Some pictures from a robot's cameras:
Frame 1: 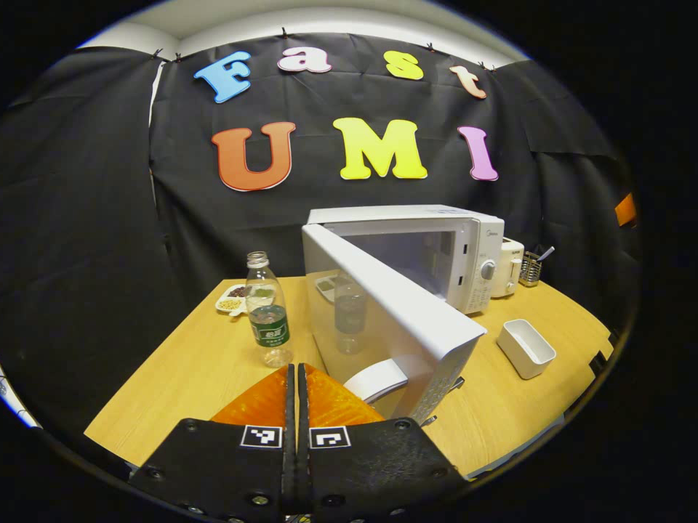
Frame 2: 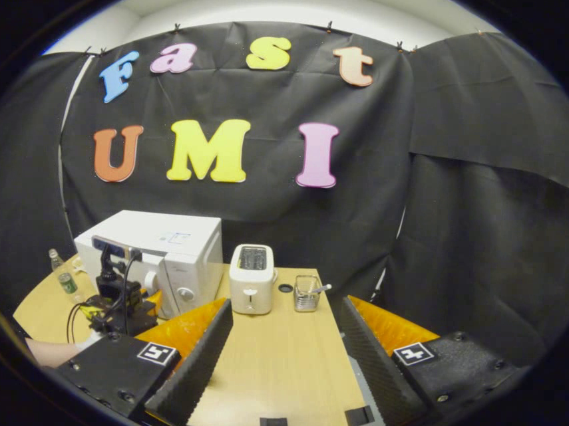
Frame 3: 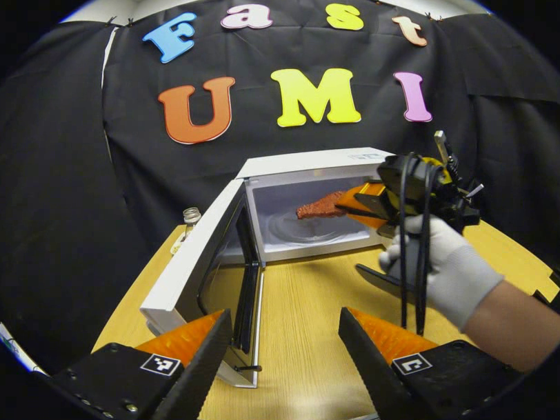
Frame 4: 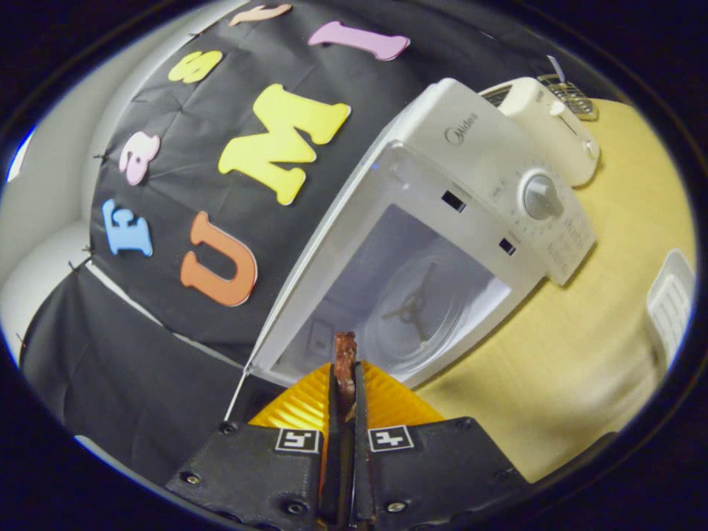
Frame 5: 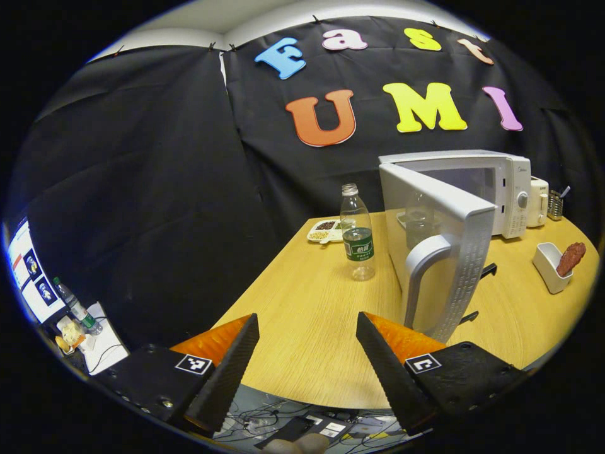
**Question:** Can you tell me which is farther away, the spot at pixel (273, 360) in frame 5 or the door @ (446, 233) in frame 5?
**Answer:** The spot at pixel (273, 360) in frame 5

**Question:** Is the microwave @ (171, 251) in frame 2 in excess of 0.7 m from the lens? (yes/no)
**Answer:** No

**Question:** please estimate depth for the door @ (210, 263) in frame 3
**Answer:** 0.197 m

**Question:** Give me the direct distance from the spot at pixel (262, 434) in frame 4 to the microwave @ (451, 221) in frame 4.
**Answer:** 0.183 m

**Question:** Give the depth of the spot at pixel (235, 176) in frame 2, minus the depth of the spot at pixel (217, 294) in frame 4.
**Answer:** 0.141 m

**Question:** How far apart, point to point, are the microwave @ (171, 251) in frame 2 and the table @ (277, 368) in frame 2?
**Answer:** 0.411 m

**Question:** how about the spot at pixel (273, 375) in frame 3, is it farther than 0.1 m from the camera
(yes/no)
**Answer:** Yes

